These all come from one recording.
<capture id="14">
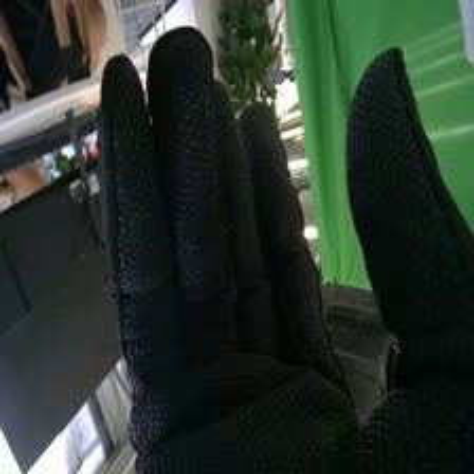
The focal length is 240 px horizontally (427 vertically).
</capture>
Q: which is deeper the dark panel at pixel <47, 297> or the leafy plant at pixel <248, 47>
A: the leafy plant
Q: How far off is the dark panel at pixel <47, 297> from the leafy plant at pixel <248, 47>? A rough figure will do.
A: 1949mm
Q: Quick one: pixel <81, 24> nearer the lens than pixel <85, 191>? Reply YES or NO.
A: NO
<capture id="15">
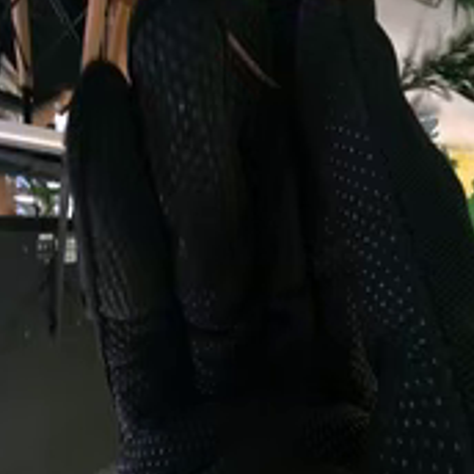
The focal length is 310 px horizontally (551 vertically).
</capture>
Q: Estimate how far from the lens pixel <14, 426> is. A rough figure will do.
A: 610mm
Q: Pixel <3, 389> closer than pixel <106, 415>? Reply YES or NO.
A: YES
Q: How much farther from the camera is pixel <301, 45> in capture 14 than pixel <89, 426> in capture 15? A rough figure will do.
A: 422mm
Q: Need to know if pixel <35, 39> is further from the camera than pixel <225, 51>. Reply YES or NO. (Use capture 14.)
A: NO
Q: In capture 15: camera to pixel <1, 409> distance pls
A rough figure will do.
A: 592mm
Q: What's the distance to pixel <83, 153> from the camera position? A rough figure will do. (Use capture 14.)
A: 614mm
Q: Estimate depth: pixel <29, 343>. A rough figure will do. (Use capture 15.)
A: 619mm
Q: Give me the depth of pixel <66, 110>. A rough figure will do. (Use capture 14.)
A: 535mm
